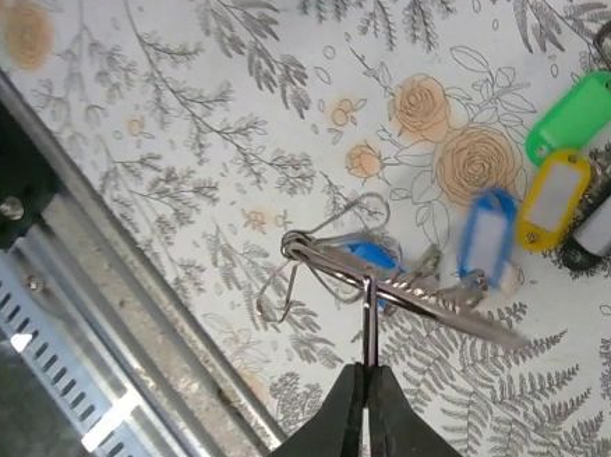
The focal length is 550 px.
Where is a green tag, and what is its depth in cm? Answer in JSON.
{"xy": [594, 101], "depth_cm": 23.9}
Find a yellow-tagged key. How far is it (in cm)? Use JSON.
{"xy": [564, 177], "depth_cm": 24.3}
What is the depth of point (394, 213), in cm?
28.0
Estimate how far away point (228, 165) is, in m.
0.305
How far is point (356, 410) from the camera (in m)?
0.106
